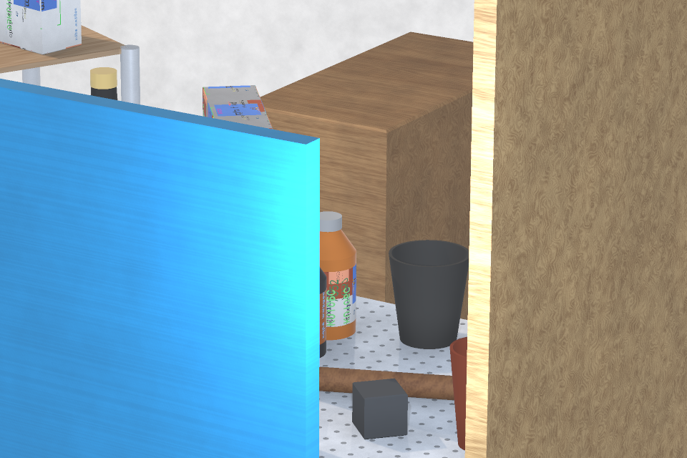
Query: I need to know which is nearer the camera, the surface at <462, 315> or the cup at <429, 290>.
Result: The cup at <429, 290>
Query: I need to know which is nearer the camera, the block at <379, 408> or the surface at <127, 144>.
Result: The surface at <127, 144>
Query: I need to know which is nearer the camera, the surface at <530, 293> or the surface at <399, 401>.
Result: The surface at <530, 293>
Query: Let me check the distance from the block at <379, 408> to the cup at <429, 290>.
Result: Roughly 0.8ft
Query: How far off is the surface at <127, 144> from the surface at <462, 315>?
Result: Roughly 7.6ft
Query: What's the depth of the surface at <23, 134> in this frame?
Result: Roughly 7.7ft
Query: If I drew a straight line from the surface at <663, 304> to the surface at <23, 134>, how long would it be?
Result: Roughly 2.1ft
